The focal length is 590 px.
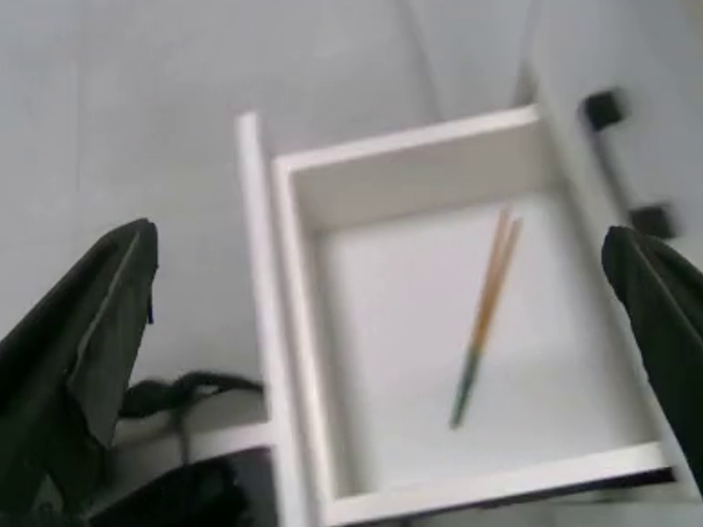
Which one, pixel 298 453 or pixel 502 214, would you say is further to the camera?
pixel 502 214

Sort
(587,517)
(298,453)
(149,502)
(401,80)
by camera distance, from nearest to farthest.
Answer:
(298,453), (587,517), (149,502), (401,80)

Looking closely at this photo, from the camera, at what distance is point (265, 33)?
124.0cm

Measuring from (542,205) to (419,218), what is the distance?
13.1 centimetres

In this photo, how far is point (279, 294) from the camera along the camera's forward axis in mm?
493

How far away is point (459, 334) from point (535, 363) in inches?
3.01

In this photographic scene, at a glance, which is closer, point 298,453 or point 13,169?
point 298,453

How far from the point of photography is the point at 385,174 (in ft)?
1.920

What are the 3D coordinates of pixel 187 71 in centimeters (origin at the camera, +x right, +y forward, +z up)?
(-35.0, 124.4, 41.0)

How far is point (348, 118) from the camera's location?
112.2 cm

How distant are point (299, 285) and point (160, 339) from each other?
0.596 meters

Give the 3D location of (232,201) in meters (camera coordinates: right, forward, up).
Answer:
(-0.224, 1.104, 0.116)

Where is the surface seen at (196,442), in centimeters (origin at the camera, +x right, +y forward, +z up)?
(-20.0, 75.8, -23.0)

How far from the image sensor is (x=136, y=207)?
1142 mm

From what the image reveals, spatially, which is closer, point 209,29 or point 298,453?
point 298,453

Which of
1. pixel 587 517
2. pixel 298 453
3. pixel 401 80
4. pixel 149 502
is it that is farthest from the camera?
pixel 401 80

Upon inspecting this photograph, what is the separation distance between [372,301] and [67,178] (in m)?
0.863

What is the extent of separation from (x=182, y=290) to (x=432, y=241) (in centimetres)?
57.9

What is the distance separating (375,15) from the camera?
1.206 m

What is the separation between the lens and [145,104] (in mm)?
1233

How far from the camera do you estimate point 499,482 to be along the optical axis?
1.428ft

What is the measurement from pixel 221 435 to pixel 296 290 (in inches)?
12.74

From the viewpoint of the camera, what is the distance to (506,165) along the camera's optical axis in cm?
60.1
